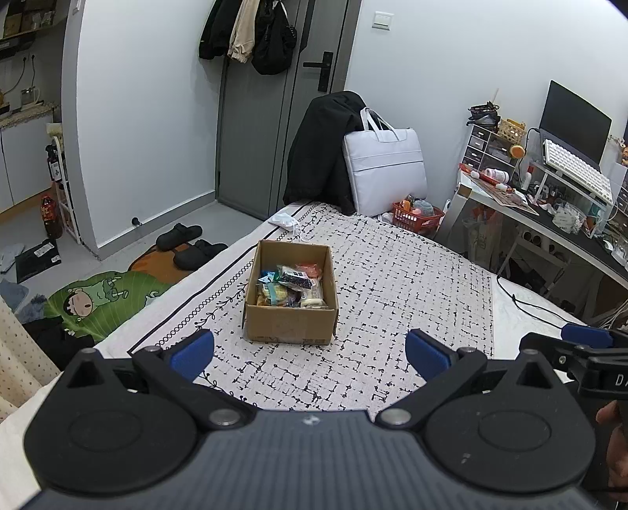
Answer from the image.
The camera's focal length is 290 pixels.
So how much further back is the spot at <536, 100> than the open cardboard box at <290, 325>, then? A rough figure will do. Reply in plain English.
The spot at <536, 100> is 29 centimetres farther back.
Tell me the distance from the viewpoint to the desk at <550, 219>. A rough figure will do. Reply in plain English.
About 73 centimetres from the camera.
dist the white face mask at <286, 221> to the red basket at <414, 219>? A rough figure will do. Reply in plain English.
41 centimetres
